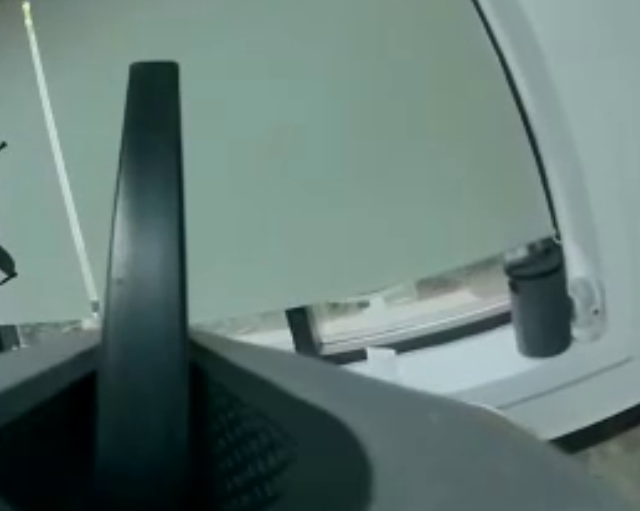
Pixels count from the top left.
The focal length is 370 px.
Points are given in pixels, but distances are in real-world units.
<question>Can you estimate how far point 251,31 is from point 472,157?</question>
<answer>Somewhere around 0.90 m.</answer>
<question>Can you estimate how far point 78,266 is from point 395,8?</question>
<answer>Somewhere around 1.73 m.</answer>
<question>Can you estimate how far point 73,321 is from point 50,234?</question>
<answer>Somewhere around 0.46 m.</answer>
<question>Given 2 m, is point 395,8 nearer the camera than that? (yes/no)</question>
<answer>yes</answer>
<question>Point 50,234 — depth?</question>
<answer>Around 1.50 m.</answer>
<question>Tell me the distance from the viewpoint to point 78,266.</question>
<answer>That's 1.52 m.</answer>
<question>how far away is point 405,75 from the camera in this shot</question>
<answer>Looks like 1.26 m.</answer>
